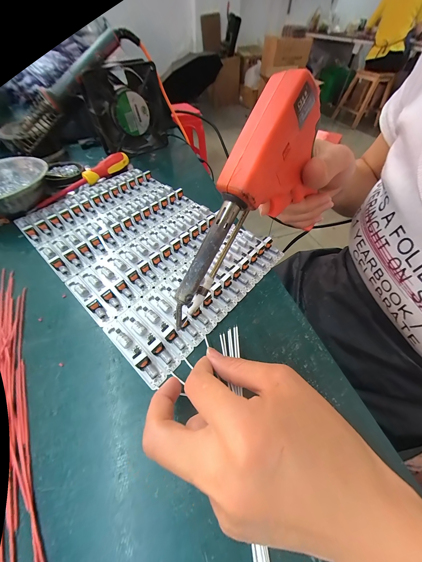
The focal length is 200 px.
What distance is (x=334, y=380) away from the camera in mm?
160

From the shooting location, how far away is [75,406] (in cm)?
15.1

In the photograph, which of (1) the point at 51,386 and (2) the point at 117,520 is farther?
(1) the point at 51,386

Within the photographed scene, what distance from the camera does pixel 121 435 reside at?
0.141 m

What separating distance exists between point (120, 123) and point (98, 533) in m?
0.486

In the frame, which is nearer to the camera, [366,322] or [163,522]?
[163,522]

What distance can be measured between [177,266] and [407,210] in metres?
0.226

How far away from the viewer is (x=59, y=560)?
10.9 centimetres

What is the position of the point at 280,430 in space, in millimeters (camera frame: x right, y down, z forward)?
(30, 64, 87)

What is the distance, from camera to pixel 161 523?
0.382 feet

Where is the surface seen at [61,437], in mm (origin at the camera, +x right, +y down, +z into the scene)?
(-103, 108, 140)

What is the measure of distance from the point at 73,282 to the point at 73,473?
15.8cm

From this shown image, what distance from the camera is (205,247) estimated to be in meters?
0.143

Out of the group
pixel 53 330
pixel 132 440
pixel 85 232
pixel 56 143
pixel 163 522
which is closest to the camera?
pixel 163 522

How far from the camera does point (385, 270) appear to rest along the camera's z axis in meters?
0.209

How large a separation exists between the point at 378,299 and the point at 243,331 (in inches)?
6.72

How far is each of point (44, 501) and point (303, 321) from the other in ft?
0.720

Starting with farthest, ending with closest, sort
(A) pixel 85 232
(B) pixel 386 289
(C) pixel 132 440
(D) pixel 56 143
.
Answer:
(D) pixel 56 143 → (A) pixel 85 232 → (B) pixel 386 289 → (C) pixel 132 440

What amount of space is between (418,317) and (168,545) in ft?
0.823

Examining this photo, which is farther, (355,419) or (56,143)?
(56,143)

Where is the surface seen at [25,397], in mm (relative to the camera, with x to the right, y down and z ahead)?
(-140, 88, 153)

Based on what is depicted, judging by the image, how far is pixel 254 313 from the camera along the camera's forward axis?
0.194m

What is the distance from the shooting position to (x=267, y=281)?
0.709 feet
